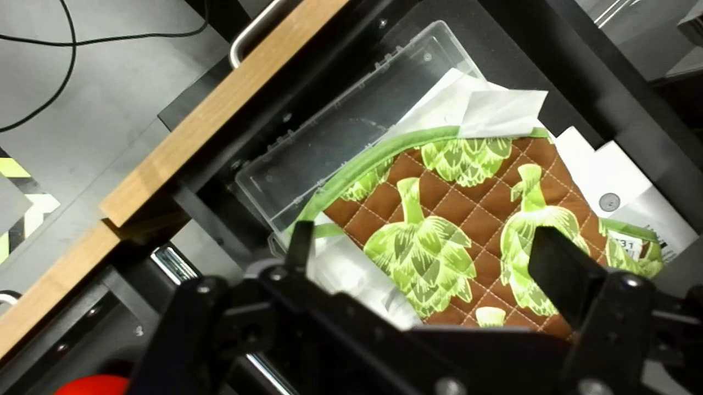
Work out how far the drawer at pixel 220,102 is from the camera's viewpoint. 23.9 centimeters
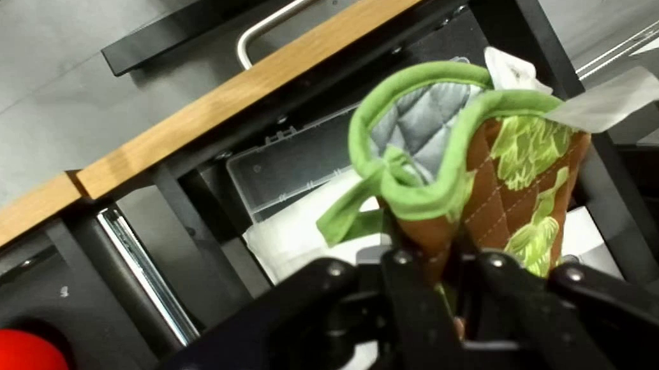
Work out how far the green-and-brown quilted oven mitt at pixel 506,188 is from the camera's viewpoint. 17.1 centimeters
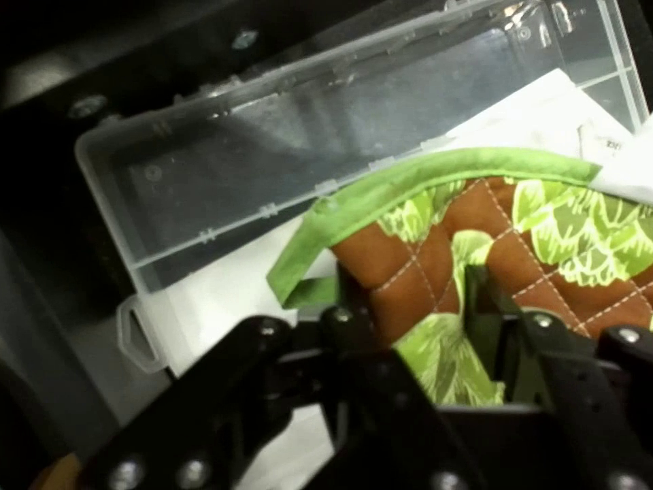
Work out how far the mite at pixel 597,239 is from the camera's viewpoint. 16.3 centimeters
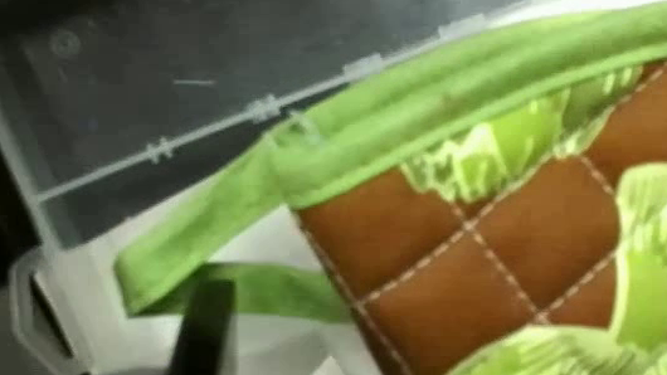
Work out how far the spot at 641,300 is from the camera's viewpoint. 15.0 centimeters
